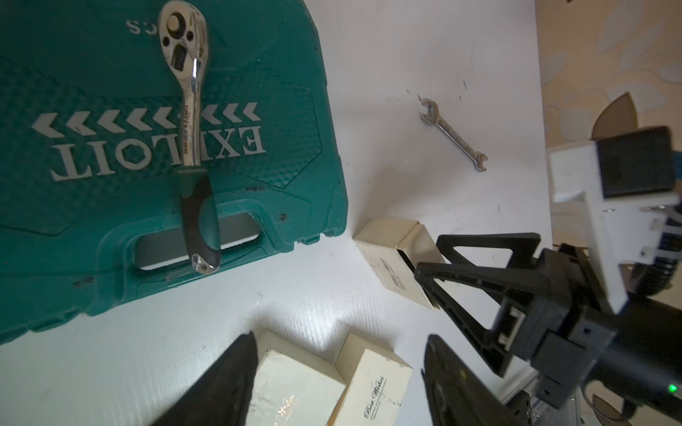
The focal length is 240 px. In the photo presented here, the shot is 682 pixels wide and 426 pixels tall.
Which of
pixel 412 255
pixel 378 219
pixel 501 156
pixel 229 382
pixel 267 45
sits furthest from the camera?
pixel 501 156

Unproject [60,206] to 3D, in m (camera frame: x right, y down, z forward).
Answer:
(-0.155, -0.002, 0.132)

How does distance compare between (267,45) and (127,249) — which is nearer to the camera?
(127,249)

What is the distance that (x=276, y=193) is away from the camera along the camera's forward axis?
0.595 feet

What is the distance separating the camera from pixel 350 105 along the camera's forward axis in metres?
0.268

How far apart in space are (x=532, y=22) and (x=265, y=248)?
1.925ft

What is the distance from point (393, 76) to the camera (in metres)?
0.293

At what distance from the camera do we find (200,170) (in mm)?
144

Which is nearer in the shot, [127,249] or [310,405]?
[127,249]

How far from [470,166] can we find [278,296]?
318mm

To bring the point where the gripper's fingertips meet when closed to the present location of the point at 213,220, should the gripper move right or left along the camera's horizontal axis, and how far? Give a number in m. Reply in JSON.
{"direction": "left", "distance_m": 0.079}

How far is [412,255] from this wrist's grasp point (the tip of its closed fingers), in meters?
0.134

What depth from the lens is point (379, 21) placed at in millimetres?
282

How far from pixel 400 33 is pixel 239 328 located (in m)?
0.360

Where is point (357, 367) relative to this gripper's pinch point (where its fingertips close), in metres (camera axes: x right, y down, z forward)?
(0.018, 0.097, 0.144)

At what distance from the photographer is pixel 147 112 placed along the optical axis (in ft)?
0.488

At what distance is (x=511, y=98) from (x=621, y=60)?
236 millimetres

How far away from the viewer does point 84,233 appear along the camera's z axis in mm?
136

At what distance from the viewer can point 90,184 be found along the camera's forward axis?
0.137m

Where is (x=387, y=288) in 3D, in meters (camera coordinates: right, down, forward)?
(0.058, 0.087, 0.286)

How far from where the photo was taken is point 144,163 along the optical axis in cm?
14.8

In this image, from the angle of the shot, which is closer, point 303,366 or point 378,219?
point 303,366

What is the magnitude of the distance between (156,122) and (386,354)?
291 millimetres

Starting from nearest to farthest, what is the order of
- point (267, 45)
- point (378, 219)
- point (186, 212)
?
1. point (186, 212)
2. point (267, 45)
3. point (378, 219)

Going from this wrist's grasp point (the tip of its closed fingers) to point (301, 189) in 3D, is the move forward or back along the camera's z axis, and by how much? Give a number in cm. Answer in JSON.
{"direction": "forward", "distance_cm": 9.5}

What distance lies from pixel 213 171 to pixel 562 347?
9.74 inches

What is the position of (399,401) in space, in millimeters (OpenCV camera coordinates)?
(66, 197, 263)
